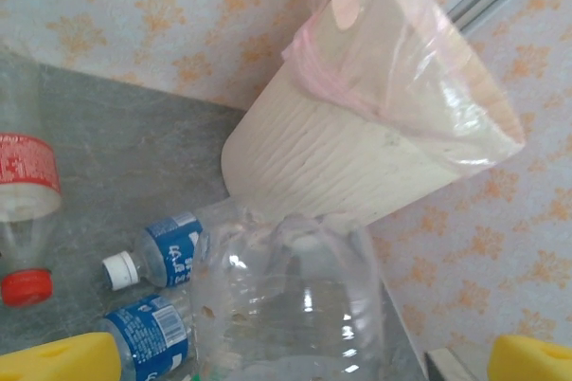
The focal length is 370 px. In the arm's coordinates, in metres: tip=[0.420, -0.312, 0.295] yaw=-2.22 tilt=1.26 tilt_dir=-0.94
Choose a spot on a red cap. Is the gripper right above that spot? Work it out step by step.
Red cap: at (26, 288)
Spot straight below the gripper: (241, 376)
Gap right in the image ≈ -0.057 m
Gap up in the image ≈ 0.093 m
Image right, in the arm's axes = (cos(yaw), sin(yaw)) = (cos(-2.22), sin(-2.22)) = (-0.605, -0.797)
Image up, in the arm's axes = (-sin(yaw), cos(yaw)) = (0.797, -0.605)
Move = gap right × image right + gap up × image up = -0.057 × (-0.605, -0.797) + 0.093 × (0.797, -0.605) = (0.109, -0.011) m
New position = tip + move = (0.420, -0.312) + (0.109, -0.011) = (0.529, -0.323) m
Distance to move = √(0.109² + (-0.011)²) = 0.110 m
Lined up (within 0.02 m)? 0.110 ≥ 0.02, so no
